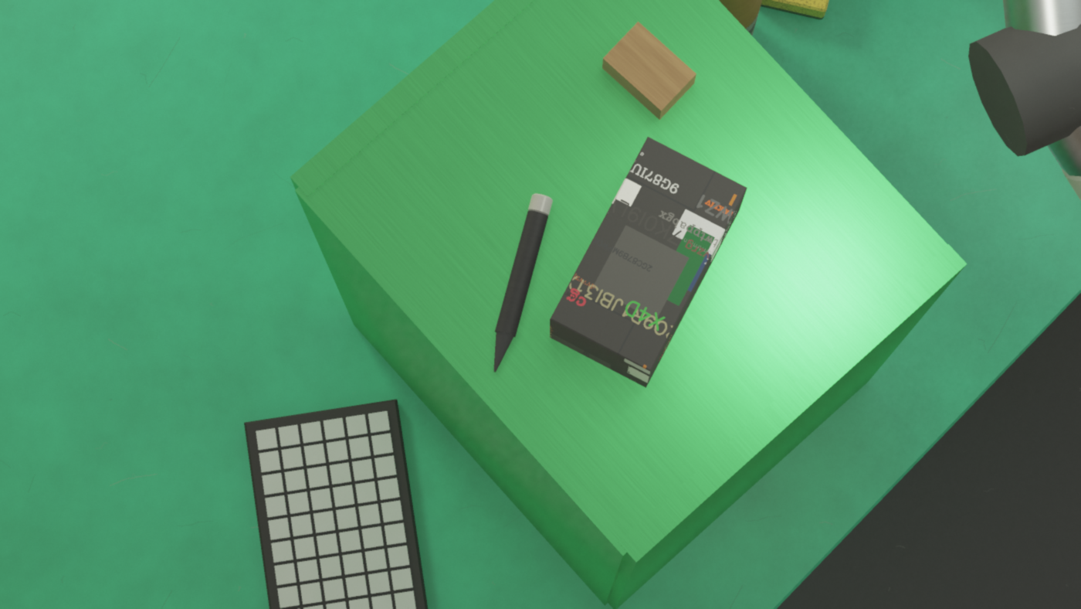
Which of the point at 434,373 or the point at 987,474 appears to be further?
the point at 987,474

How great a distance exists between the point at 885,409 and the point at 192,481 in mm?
587

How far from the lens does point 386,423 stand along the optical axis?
225.0 cm

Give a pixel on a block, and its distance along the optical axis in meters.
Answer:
(648, 70), 1.734 meters

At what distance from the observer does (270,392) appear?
7.452 ft

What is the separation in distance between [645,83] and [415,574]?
0.642 metres

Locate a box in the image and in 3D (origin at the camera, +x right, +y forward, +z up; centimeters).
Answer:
(646, 262), at (6.6, 166.3, 2.6)

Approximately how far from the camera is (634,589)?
2.150 meters

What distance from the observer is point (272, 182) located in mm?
2302

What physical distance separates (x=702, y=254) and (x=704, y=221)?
2.1cm

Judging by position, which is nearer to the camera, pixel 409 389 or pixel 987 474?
pixel 409 389

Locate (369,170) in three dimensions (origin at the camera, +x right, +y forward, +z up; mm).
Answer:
(-111, 1749, 87)

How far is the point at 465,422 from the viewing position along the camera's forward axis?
2.009m

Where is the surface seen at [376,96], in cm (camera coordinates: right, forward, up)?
(-14.1, 231.5, 17.9)

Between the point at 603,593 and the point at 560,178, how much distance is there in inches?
19.66

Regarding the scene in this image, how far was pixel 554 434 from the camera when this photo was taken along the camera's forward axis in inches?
67.69

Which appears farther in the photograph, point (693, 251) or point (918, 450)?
point (918, 450)

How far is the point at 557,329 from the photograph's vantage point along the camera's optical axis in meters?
1.681

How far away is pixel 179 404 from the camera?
227.0 cm
